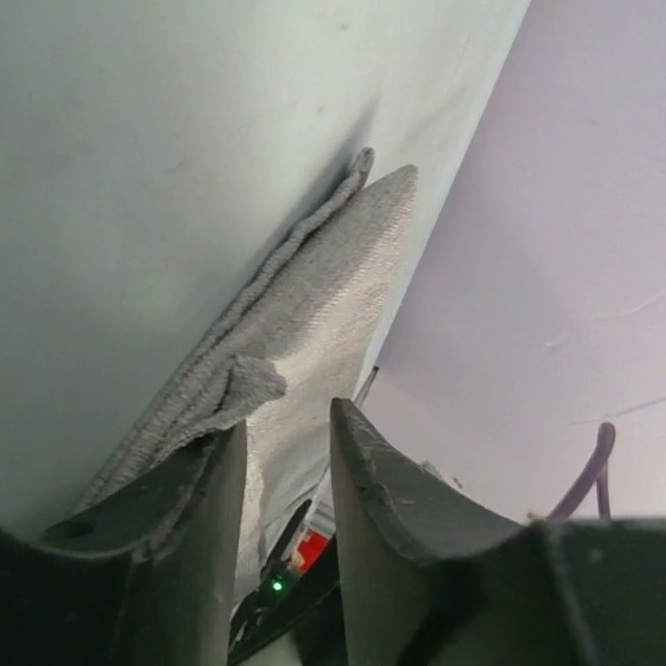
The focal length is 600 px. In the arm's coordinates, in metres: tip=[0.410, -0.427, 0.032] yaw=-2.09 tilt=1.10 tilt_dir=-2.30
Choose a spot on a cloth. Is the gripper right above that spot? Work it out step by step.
Cloth: at (276, 360)
Spot straight below the gripper: (225, 380)
Error right in the image ≈ 0.007 m
Error up in the image ≈ 0.010 m
Image right, in the arm's axes = (cos(yaw), sin(yaw)) = (cos(-2.09), sin(-2.09)) = (-0.496, -0.868)
Image up, in the arm's axes = (-sin(yaw), cos(yaw)) = (0.868, -0.496)
Move = error right × image right + error up × image up = 0.007 × (-0.496, -0.868) + 0.010 × (0.868, -0.496) = (0.005, -0.011) m
Goal = tip + move = (0.410, -0.427) + (0.005, -0.011) = (0.415, -0.438) m
Length of the move = √(0.005² + (-0.011)²) = 0.012 m
Lined up (within 0.02 m)? 0.012 < 0.02, so yes
